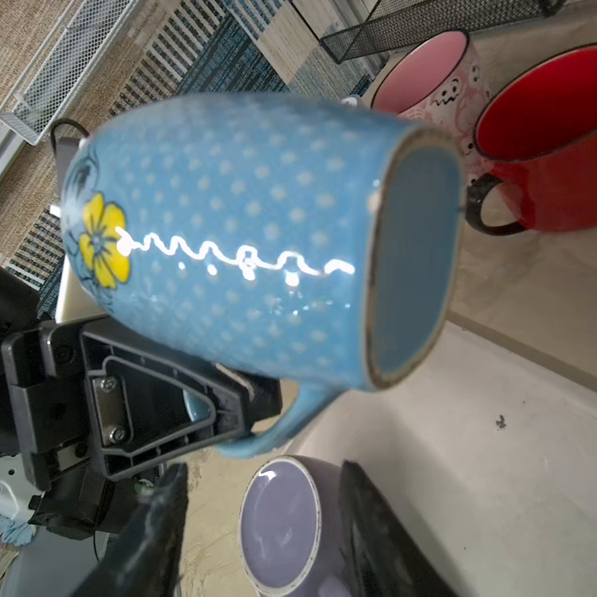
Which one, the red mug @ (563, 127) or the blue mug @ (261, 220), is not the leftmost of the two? the red mug
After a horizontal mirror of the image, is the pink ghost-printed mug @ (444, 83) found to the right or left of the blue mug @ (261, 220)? left
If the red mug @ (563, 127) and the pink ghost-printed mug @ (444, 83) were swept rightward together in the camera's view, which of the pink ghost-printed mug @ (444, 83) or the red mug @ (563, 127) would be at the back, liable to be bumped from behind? the pink ghost-printed mug
